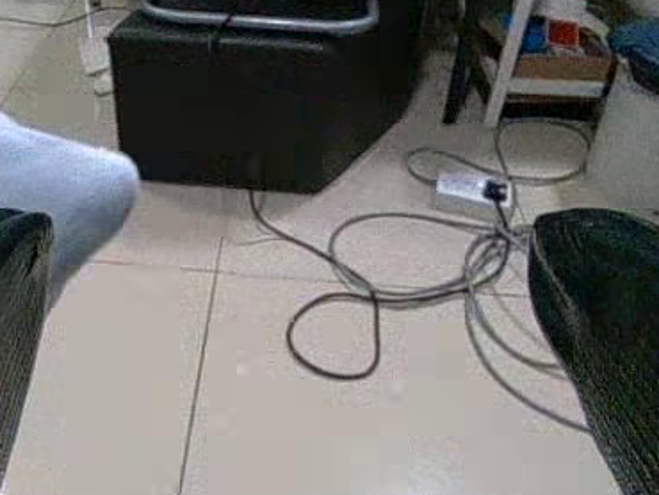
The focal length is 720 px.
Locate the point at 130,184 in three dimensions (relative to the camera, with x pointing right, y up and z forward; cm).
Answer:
(-5.7, 1.8, 20.3)

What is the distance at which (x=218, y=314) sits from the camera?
1085 mm

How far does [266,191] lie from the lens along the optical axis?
4.248 feet

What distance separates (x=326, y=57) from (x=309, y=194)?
27.8 cm

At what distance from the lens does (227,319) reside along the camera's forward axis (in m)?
1.081

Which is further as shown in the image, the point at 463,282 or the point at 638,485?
the point at 463,282

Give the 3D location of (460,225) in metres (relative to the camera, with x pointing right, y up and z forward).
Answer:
(0.218, 0.041, 1.278)

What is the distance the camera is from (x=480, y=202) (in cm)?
128.1

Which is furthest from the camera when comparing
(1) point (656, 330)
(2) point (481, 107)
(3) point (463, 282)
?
(2) point (481, 107)

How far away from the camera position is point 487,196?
1.287 meters

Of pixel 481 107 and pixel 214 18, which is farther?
pixel 481 107

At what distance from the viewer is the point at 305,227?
1.240 m

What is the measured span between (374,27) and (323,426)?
2.029 ft

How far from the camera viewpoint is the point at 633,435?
8.9 cm

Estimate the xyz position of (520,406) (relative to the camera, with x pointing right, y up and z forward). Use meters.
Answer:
(0.248, -0.208, 1.030)

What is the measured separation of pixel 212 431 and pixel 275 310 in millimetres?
217

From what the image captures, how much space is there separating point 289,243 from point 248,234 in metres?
0.070

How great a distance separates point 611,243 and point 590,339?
12 mm

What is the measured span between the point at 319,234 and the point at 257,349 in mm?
261

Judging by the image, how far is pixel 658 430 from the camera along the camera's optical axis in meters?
0.083

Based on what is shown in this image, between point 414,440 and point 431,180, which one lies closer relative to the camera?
point 414,440

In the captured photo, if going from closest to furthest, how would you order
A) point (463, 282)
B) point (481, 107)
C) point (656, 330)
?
point (656, 330), point (463, 282), point (481, 107)

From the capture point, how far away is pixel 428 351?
1077 mm
